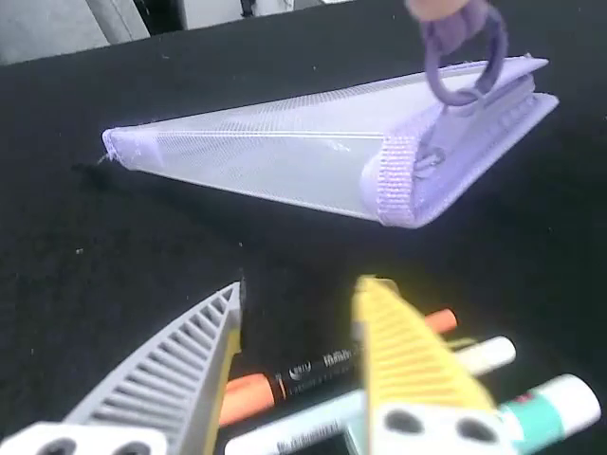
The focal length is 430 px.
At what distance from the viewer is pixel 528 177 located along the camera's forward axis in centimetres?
30.1

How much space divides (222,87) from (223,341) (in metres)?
0.308

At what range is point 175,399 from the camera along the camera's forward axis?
0.076 m

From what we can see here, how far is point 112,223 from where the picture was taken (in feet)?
0.892

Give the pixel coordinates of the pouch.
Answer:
[276,166]

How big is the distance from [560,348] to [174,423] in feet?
0.712

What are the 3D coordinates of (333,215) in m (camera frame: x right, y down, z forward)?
(0.027, -0.003, 0.278)

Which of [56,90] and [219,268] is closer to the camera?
[219,268]

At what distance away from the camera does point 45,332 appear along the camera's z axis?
0.222m

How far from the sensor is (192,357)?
0.087 meters

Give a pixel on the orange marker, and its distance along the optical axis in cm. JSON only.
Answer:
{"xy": [257, 391], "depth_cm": 19.2}

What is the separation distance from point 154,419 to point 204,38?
15.73 inches

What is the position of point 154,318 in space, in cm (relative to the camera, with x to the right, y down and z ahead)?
(-7.3, 5.2, 22.8)

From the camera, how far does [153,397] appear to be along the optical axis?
0.075 m

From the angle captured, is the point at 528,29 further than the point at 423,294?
Yes

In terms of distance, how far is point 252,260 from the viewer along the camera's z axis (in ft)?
0.834

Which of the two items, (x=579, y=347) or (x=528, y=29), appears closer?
(x=579, y=347)

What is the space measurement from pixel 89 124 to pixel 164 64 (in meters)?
0.092

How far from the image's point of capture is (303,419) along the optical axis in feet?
0.600
